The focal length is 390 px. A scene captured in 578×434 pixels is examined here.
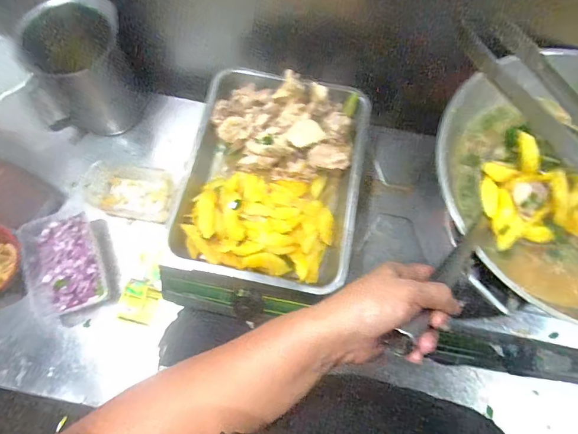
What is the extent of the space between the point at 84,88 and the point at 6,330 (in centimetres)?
45.1

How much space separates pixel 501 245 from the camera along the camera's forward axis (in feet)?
1.613

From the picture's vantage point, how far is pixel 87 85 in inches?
28.04

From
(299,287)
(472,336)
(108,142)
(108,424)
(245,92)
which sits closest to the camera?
(108,424)

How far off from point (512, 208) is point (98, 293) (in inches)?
25.01

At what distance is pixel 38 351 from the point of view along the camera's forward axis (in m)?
0.656

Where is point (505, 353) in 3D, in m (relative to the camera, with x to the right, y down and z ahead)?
(0.328, 0.206, 0.594)

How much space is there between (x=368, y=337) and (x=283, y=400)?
0.089m

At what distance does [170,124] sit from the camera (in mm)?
801

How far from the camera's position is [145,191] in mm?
754

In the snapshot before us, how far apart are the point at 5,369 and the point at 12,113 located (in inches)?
16.80

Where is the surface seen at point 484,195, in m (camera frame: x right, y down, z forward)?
(0.250, -0.027, 0.502)

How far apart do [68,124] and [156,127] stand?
0.162m

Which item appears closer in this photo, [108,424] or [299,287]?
[108,424]

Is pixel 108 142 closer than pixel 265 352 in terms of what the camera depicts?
No

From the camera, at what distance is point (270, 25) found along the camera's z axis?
81.6 centimetres

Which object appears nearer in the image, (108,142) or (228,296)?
(228,296)

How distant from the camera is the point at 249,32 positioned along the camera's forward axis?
812 millimetres

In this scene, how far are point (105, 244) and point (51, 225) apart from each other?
0.098 meters

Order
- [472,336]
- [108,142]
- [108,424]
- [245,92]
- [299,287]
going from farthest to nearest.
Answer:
[108,142]
[245,92]
[472,336]
[299,287]
[108,424]

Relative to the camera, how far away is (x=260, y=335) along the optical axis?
33.0 cm

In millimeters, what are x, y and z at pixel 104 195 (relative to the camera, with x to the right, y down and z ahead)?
(-351, -40, 730)

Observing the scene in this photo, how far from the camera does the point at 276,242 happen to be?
0.537 metres
